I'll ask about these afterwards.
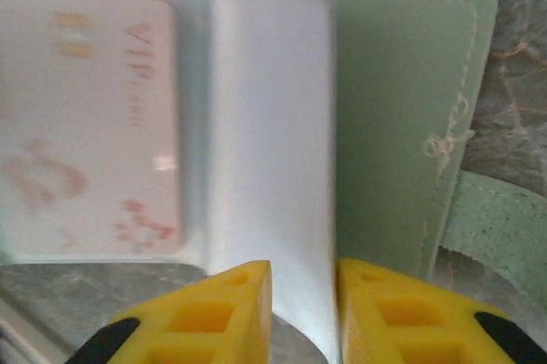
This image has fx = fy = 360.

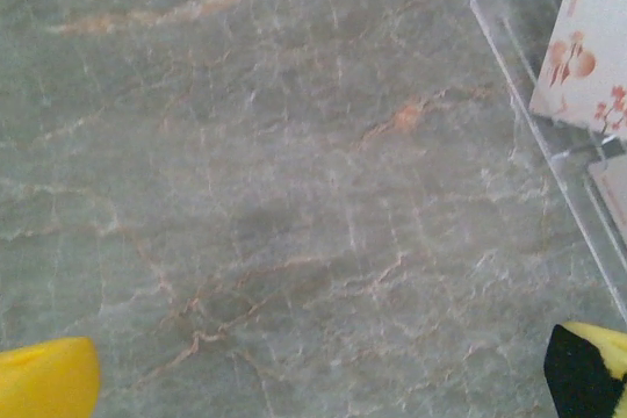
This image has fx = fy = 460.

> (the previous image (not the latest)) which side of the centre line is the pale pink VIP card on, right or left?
left
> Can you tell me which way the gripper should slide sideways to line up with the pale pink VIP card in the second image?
right
